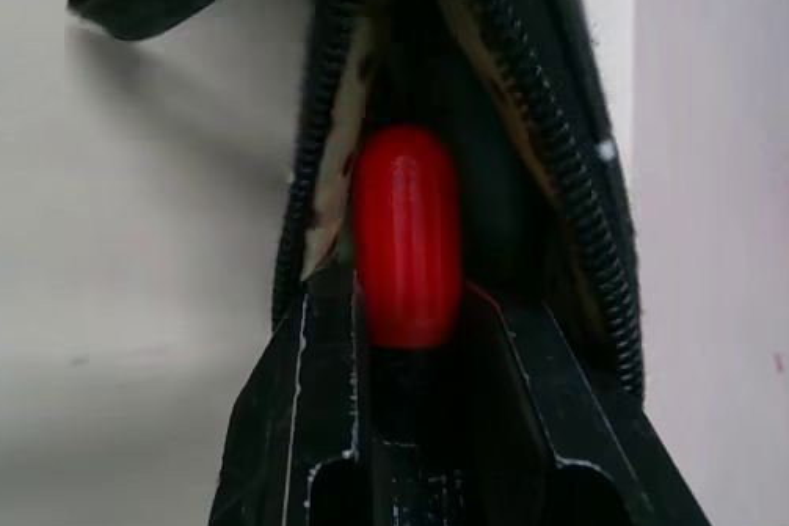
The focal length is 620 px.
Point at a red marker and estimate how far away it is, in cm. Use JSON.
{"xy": [405, 234], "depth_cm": 8.6}
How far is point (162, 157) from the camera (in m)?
0.131
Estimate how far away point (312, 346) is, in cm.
7.0
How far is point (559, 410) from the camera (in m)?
0.062
